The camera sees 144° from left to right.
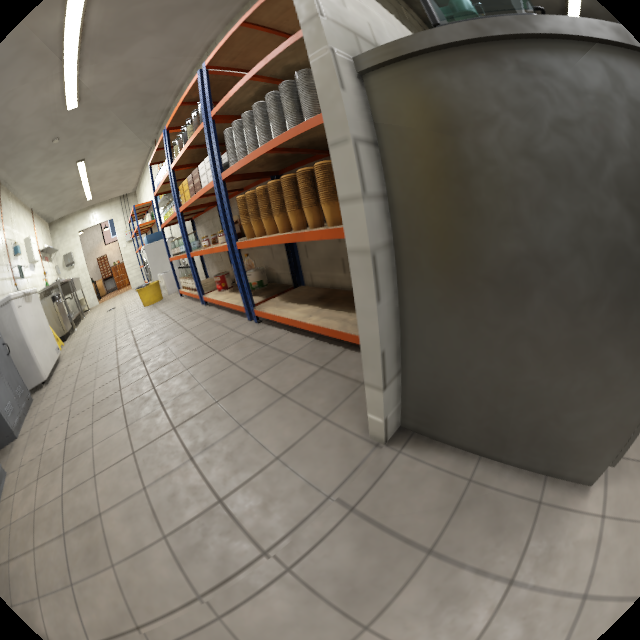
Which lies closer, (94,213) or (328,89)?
(328,89)

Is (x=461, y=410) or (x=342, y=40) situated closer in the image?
(x=342, y=40)

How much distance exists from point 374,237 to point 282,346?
0.91 metres

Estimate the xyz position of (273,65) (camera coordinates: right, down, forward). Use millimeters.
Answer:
(-210, -1148, 725)

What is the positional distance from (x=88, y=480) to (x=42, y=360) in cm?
183.0

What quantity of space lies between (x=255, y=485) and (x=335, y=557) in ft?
0.94

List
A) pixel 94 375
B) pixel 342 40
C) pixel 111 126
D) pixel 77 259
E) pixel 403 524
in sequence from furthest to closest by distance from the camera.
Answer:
pixel 77 259
pixel 111 126
pixel 94 375
pixel 403 524
pixel 342 40

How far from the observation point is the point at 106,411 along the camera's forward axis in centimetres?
89.7

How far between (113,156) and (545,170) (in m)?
5.37

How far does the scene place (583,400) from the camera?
0.27 m

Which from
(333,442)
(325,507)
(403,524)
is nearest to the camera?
(403,524)

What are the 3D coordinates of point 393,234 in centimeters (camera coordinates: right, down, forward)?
(14.0, -16.3, 45.4)

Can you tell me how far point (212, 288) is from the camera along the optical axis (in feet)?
7.93

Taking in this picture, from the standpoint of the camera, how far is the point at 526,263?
30.1cm

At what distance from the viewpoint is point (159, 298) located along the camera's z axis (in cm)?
303.2

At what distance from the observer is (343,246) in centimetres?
142.9

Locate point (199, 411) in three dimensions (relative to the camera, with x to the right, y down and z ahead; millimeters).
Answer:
(-464, 353, 865)

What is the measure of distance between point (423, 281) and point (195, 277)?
2.23 m

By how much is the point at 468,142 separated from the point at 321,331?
3.154 feet

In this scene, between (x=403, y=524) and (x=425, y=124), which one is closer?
(x=425, y=124)

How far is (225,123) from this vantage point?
4.113 ft

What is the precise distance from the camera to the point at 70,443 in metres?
0.67

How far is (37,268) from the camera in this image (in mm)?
2564
